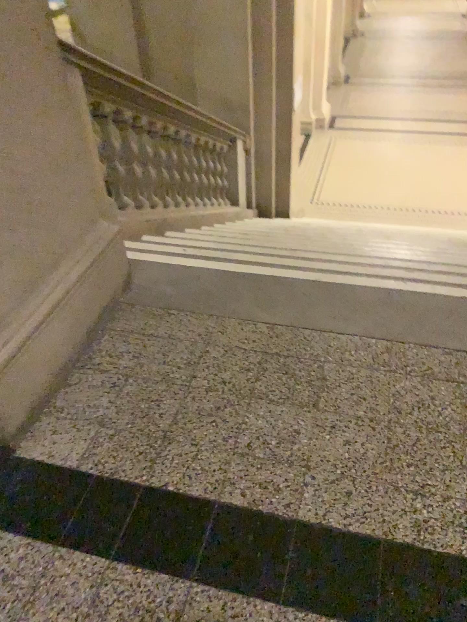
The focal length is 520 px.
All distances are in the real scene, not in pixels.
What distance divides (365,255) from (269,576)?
1939mm

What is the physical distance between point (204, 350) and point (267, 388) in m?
0.28

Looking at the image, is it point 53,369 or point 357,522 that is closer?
point 357,522

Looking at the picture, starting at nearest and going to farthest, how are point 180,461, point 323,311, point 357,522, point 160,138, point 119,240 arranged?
point 357,522 < point 180,461 < point 323,311 < point 119,240 < point 160,138

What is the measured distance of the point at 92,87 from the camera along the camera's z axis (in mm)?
2445

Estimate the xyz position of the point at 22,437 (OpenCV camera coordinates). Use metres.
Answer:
(-0.60, 0.38, 1.48)

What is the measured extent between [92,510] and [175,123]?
2.91 metres

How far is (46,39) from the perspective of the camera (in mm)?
1439

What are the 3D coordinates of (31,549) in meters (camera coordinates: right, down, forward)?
(-0.48, 0.59, 1.25)

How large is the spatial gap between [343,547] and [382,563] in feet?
0.30

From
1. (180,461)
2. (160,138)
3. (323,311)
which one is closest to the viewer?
(180,461)

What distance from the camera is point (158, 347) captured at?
177 cm

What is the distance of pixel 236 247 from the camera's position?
2.61 m

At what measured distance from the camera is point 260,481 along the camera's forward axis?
1345 millimetres

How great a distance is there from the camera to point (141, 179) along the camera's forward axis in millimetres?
3230

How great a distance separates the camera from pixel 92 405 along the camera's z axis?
1.58 meters

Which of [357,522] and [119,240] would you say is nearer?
[357,522]

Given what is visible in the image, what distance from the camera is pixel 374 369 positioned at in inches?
64.9

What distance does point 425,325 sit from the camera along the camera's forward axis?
1.80m

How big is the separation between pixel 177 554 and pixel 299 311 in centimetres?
96

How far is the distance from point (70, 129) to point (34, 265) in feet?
1.43

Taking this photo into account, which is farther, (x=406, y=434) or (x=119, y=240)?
(x=119, y=240)

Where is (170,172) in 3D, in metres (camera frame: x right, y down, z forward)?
(-0.44, -0.93, 3.63)
